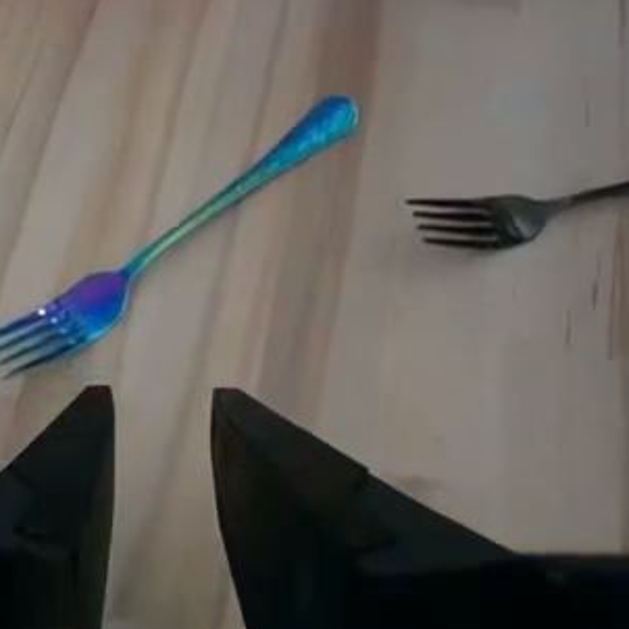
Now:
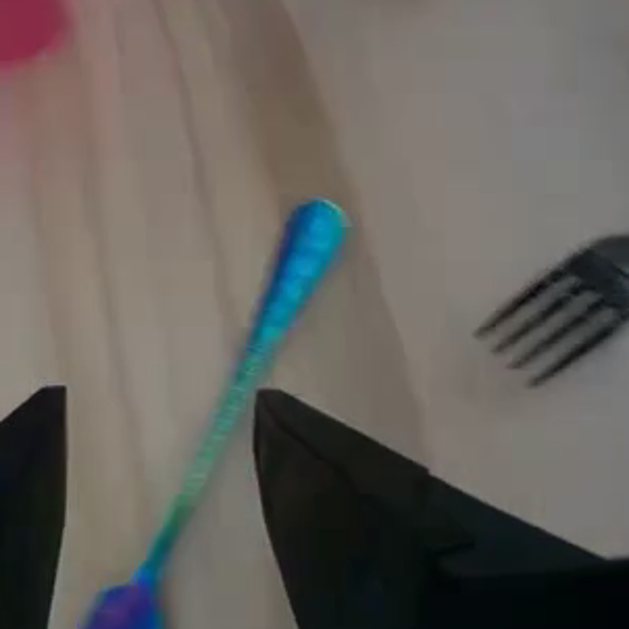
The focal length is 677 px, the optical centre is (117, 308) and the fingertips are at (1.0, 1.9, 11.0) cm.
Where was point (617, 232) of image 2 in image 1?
[521, 193]
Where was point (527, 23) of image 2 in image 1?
[538, 46]
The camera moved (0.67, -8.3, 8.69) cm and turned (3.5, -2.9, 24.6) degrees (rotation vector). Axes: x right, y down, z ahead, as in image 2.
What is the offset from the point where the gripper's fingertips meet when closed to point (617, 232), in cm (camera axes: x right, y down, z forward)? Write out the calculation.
Same point in image 1: (521, 193)
Lens distortion: small
With the camera's turn undone = (521, 193) rotated by (-3.5, 2.9, -24.6) degrees = (483, 65)
Disparity in y = 65 − 232 = -167 px
Pixels from centre = 65 − 308 = -243 px
Depth = (focal length × move down − pixels from centre × move ahead) / disparity = (677 × (-8.3) − (-243) × 8.69) / (-167) = (-5619.1 − (-2111.67)) / (-167) = -3507.43 / (-167) = 21.0 cm
Right of the camera ≈ 15.7 cm
Down from the camera ≈ -2.4 cm
Offset = (right, down, depth) − fingertips = (15.7, -2.4, 21.0) − (1.0, 1.9, 11.0) = (14.7, -4.3, 10.0) cm
Is that point where the fingertips would close? no
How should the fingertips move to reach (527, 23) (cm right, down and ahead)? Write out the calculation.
Same point in image 1: (538, 46)
Lens distortion: small
With the camera's turn undone = (538, 46) rotated by (-3.5, 2.9, -24.6) degrees = (432, -72)
Disparity in x = 432 − 527 = -95 px
Pixels from centre = 432 − 117 = 315 px
Depth = (focal length × move right − pixels from centre × move ahead) / disparity = (677 × 0.67 − 315 × 8.69) / (-95) = (453.59 − 2737.35) / (-95) = -2283.76 / (-95) = 24.0 cm
Right of the camera ≈ 14.7 cm
Down from the camera ≈ -10.3 cm
Offset = (right, down, depth) − fingertips = (14.7, -10.3, 24.0) − (1.0, 1.9, 11.0) = (13.7, -12.2, 13.0) cm
Is that point where the fingertips would close? no
